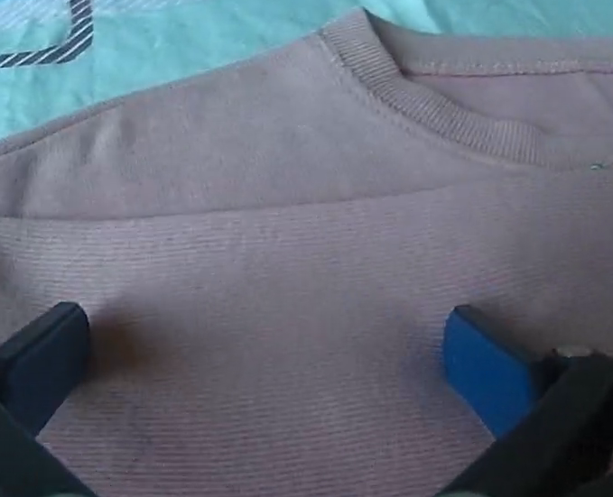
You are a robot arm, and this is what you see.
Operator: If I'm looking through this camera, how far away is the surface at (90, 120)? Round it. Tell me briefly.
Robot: I'd say 0.20 m.
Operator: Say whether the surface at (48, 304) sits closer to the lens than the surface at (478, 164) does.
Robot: Yes
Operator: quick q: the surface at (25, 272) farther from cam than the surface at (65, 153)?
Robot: No
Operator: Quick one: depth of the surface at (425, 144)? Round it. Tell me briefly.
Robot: Around 0.21 m.
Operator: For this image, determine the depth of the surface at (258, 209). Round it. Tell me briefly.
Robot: Around 0.18 m.
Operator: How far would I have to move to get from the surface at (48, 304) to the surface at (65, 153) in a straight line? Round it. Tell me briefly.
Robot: About 0.06 m apart.
